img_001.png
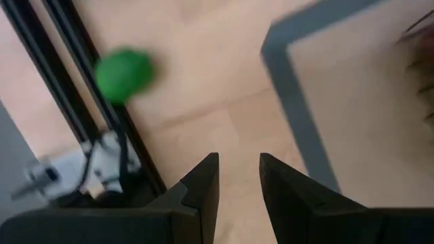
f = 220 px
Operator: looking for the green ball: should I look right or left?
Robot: left
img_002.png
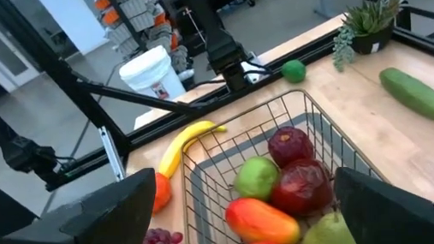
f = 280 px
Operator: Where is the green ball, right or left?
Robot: right
